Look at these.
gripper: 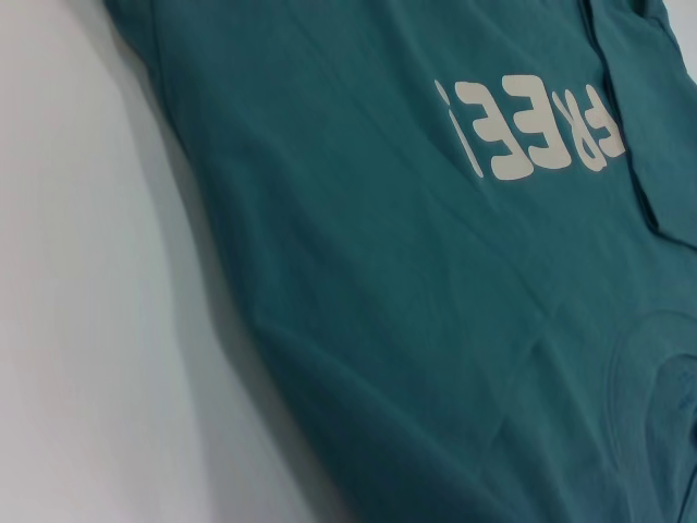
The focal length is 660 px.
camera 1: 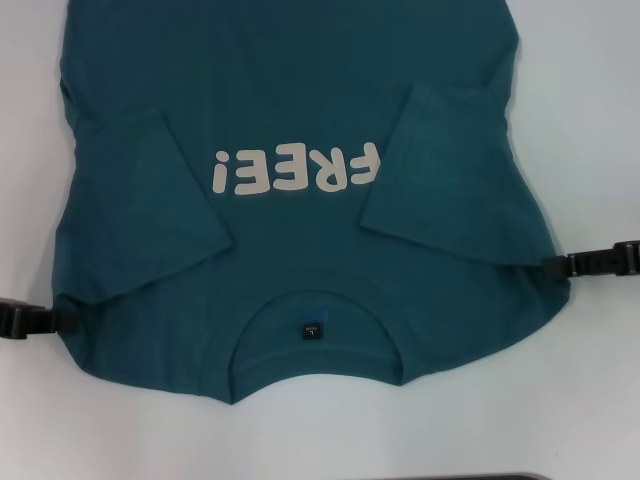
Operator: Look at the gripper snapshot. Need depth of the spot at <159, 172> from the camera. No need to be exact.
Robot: 20 cm
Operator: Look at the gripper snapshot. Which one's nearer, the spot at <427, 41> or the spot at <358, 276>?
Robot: the spot at <358, 276>
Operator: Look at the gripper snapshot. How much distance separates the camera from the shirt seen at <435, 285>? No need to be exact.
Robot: 25 cm
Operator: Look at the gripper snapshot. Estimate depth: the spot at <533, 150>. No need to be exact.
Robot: 34 cm
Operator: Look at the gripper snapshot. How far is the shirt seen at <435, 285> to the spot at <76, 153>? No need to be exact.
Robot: 13 cm
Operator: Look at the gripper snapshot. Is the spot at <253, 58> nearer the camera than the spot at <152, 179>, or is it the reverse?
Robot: the spot at <152, 179>
